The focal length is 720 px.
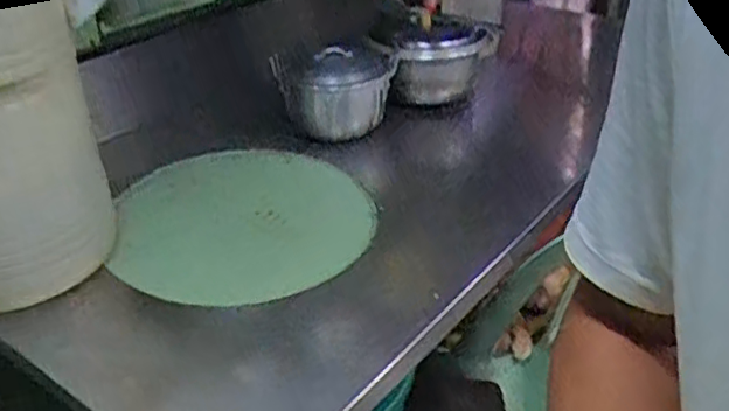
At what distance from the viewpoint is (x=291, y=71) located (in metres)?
1.404

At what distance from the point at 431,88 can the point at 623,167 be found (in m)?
1.006

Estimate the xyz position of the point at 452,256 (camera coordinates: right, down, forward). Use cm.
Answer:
(19.6, 11.3, 160.8)

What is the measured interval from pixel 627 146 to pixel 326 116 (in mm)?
920

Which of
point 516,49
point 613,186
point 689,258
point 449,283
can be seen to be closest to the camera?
point 689,258

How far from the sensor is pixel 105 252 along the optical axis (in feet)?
3.820

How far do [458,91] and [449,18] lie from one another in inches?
5.72

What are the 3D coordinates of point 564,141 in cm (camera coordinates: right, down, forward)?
(68.3, -21.7, 246.5)

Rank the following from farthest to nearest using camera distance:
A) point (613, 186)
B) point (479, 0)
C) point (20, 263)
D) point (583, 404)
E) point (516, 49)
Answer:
point (516, 49)
point (479, 0)
point (20, 263)
point (583, 404)
point (613, 186)

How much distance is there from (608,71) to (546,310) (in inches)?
58.99

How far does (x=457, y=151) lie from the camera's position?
1442 mm

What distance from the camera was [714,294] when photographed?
25.9 centimetres

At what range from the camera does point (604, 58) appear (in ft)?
8.342

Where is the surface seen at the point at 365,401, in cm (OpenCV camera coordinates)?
(0.1, 22.4, 82.6)

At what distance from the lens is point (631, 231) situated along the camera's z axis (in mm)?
345

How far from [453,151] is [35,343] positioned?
83.9cm

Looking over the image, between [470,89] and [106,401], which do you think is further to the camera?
[470,89]

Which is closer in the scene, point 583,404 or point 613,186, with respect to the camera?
point 613,186

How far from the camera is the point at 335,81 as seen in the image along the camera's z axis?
3.994 ft

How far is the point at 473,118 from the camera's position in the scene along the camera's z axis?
4.810ft

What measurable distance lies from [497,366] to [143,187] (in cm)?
67.5

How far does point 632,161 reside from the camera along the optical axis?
1.083 feet
